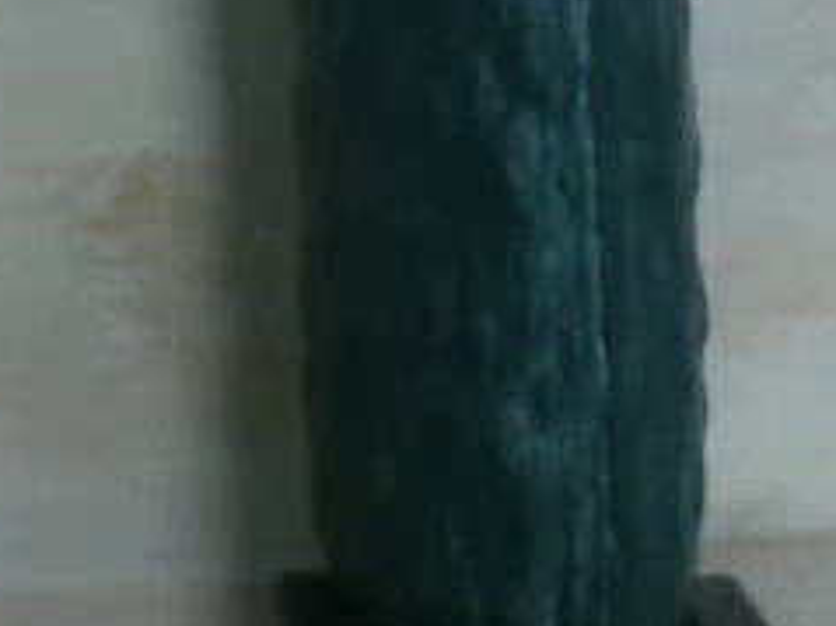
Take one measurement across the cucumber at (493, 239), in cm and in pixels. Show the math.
Physical size ≈ 3.2 cm
Opposite edges: (304, 250), (695, 229)
Apparent size = √((695 − 304)² + (250 − 229)²) = 392 px
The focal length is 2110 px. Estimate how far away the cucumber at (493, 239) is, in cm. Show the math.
Depth = focal length × physical size / apparent size = 2110 × 3.2 / 392 = 17.2 cm
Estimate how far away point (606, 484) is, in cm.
16.4
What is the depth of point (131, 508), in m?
0.221
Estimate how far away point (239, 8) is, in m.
0.236
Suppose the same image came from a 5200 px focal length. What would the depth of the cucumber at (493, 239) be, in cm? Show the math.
Depth = focal length × physical size / apparent size = 5200 × 3.2 / 392 = 42.4 cm
